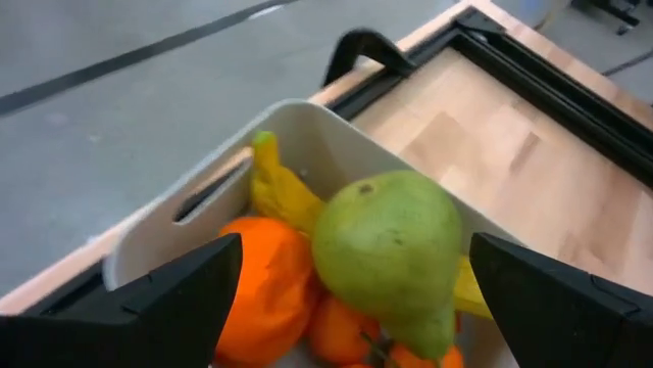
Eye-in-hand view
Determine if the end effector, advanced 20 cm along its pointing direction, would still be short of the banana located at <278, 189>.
No.
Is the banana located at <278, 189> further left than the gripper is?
Yes.
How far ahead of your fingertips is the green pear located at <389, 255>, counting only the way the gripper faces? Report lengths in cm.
Roughly 2.5 cm.
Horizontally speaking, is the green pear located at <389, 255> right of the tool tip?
Yes.
